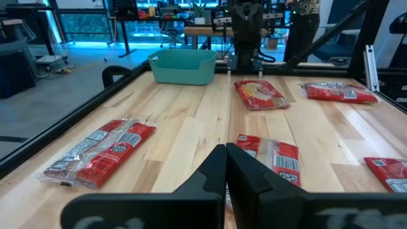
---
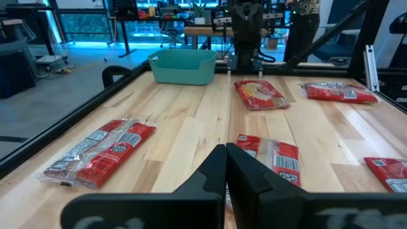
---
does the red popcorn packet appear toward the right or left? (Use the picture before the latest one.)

right

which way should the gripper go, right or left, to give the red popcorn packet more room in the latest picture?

left

